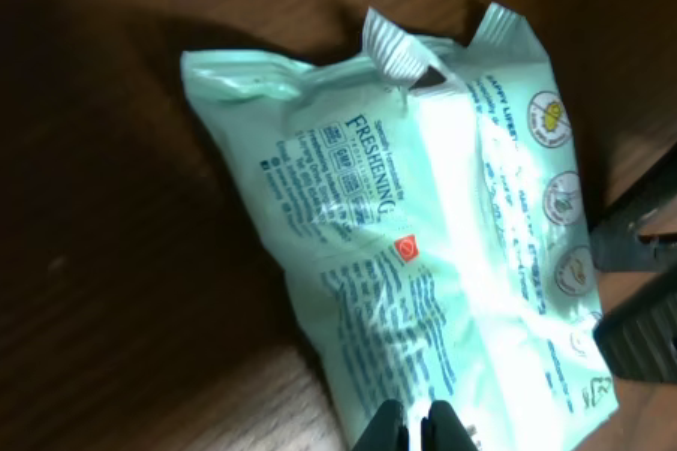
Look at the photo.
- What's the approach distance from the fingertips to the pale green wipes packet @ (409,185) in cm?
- 2.5 cm.
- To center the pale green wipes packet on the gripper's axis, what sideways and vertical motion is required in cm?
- Right 0.1 cm / up 4.1 cm.
